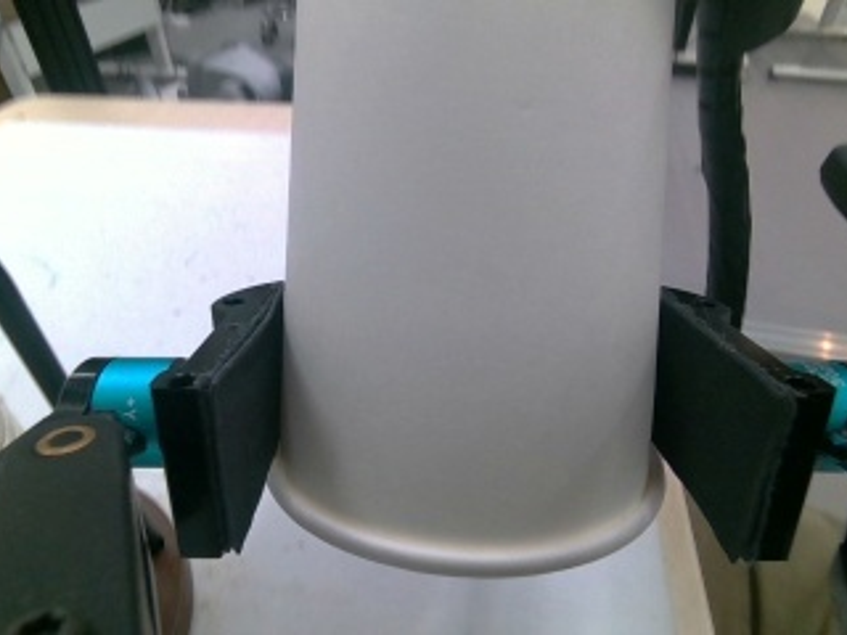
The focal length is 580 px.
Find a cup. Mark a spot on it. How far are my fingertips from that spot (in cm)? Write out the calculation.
Where the fingertips would meet: pixel (459, 355), depth ≈ 11.4 cm
Cup: pixel (472, 265), depth ≈ 7.6 cm
Ahead = object depth - fingertip depth = 7.6 - 11.4 = -3.8 cm
Right of the fingertips ≈ -0.1 cm
Down from the fingertips ≈ -1.4 cm
Total distance = √(ahead² + right² + down²) = √((-3.8)² + (-0.1)² + (-1.4)²) = 4.1 cm
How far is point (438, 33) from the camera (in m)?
0.072
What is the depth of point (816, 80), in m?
2.617
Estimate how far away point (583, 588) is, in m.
0.183
